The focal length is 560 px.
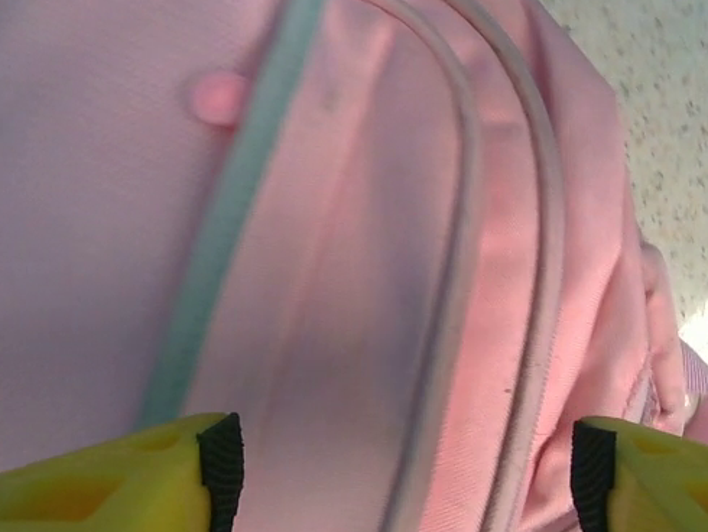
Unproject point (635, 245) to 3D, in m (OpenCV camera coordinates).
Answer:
(0.085, -0.006, 0.165)

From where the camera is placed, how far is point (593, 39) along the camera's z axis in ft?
0.78

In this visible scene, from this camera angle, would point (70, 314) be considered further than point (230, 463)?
Yes

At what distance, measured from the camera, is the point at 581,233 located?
15.6cm

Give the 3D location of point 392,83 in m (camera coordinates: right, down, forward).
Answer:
(0.010, -0.048, 0.145)

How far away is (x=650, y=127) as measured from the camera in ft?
0.78

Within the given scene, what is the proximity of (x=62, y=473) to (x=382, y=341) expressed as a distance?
78 mm

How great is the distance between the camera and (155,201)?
5.90 inches

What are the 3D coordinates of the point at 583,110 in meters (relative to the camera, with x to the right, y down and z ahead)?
(0.069, -0.047, 0.163)

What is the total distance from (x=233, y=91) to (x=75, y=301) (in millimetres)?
68

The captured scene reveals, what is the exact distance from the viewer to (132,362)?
0.481 ft

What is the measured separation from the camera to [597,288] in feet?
0.52

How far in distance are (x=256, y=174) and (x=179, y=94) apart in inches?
1.32

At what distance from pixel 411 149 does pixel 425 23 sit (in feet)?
0.12

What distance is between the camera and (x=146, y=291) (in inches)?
5.82

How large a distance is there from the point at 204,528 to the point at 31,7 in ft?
0.48

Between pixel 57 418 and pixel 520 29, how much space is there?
171 mm

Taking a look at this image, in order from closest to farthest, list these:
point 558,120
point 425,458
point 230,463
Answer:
point 230,463, point 425,458, point 558,120

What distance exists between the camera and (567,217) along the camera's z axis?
155 millimetres

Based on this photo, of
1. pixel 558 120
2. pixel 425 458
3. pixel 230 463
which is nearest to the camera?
pixel 230 463

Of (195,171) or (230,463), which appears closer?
(230,463)

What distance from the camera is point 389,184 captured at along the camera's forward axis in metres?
0.14

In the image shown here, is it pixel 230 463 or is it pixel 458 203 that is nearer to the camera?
pixel 230 463
